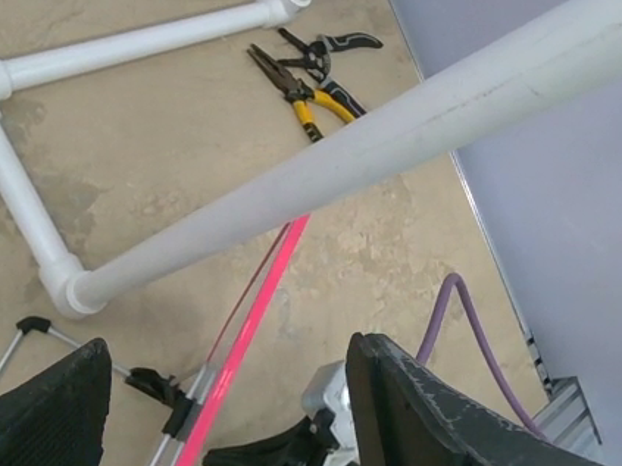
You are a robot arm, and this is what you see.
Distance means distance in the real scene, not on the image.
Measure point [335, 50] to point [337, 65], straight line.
About 1.8 cm.
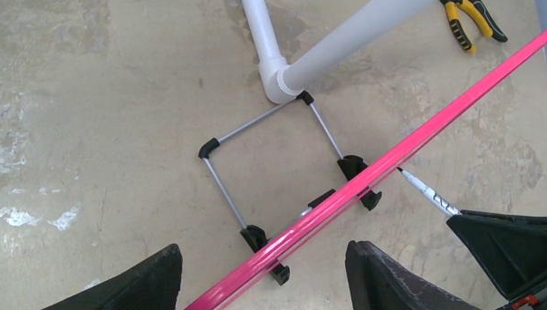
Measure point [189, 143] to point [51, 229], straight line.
About 15.2 cm.
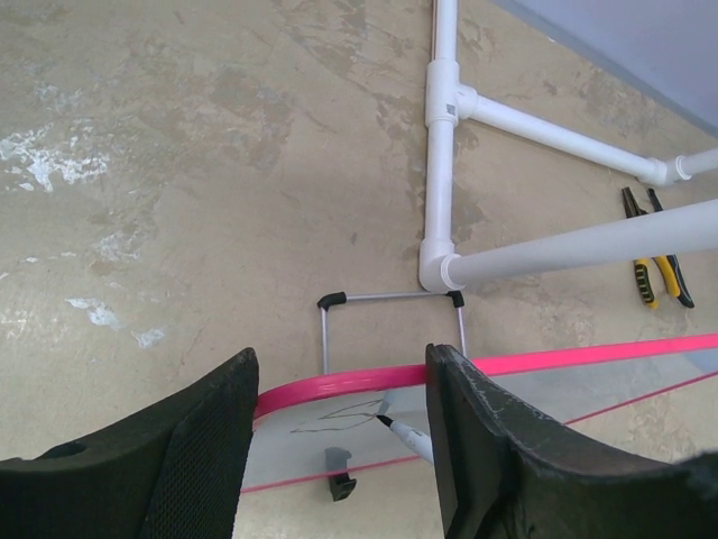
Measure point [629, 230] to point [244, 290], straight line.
About 28.7 cm.
